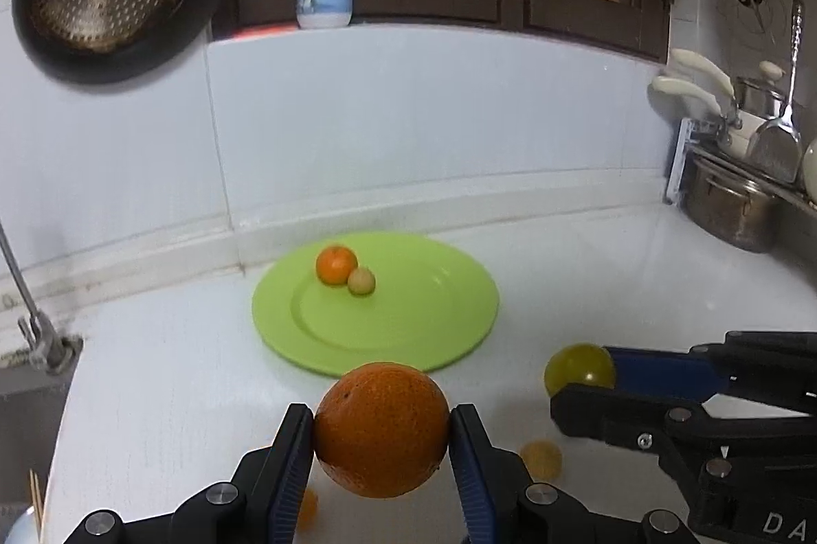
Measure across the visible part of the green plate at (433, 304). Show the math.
True size ≈ 21.8 cm
Opposite edges: (252, 308), (498, 296)
Apparent size = sqrt((498 - 252)^2 + (308 - 296)^2) = 246 px
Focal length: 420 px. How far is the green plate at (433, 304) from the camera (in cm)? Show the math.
Depth = focal length * true size / apparent size = 420 * 21.8 / 246 = 37.2 cm
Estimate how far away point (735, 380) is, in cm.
11.6
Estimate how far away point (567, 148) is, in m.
0.525
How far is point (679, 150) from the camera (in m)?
0.552
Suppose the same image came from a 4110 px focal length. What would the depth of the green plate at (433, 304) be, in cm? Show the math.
Depth = focal length * true size / apparent size = 4110 * 21.8 / 246 = 364.2 cm
